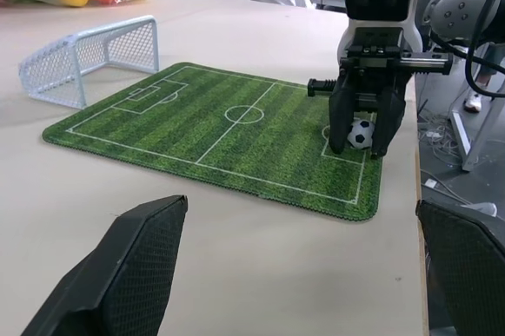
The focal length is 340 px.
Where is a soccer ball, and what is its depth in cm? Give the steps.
Position in the image: (360, 136)
Edge pixels: (358, 149), (362, 119)
Size in the image = √((362 - 358)² + (149 - 119)²) = 30 px
Actual size ≈ 2.2 cm
Depth = focal length · actual size / size in the image = 340 · 2.2 / 30 = 24.9 cm
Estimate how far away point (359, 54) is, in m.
0.25
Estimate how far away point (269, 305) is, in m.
0.14
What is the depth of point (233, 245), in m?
0.17
